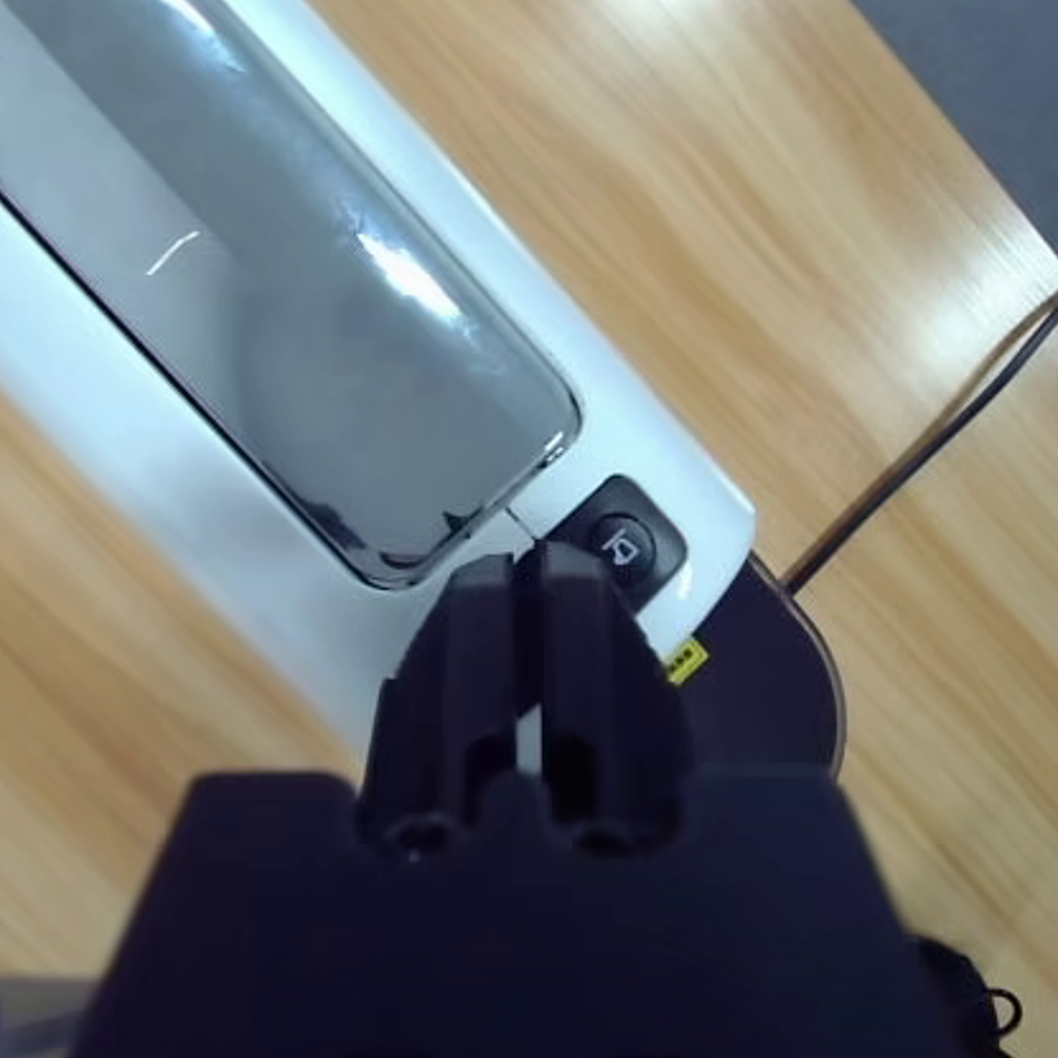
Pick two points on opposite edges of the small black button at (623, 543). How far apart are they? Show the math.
Actual size ≈ 1.3 cm
Edge pixels: (604, 519), (649, 577)
Apparent size = √((649 − 604)² + (577 − 519)²) = 73 px
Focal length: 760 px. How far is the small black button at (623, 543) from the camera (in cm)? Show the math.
Distance from the camera = focal length × actual size ÷ apparent size = 760 × 1.3 ÷ 73 = 13.5 cm
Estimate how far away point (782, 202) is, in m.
0.37
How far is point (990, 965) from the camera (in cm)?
38.0
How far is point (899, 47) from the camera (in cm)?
123.4
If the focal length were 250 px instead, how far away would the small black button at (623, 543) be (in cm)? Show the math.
Distance from the camera = focal length × actual size ÷ apparent size = 250 × 1.3 ÷ 73 = 4.5 cm
